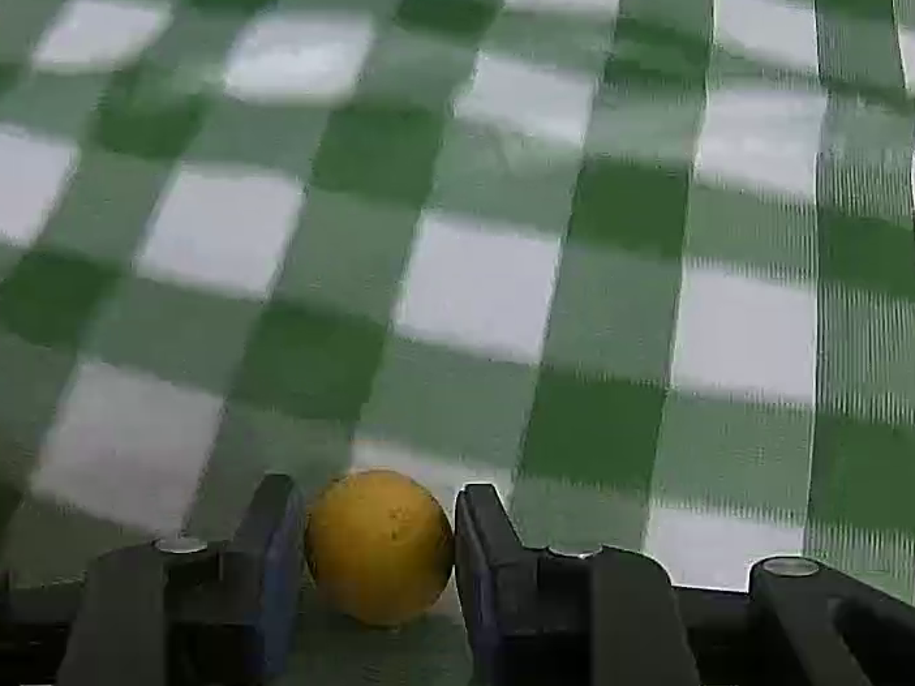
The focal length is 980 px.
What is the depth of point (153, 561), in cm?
9.6
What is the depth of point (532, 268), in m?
0.222
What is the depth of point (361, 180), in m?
0.236
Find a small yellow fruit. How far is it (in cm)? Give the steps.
Pixel: (378, 540)
Edges: (378, 470), (378, 625)
Size in the image = 625 - 470 = 155 px
Physical size: about 2.3 cm
Distance = focal length * physical size / size in the image = 980 * 2.3 / 155 = 14.5 cm
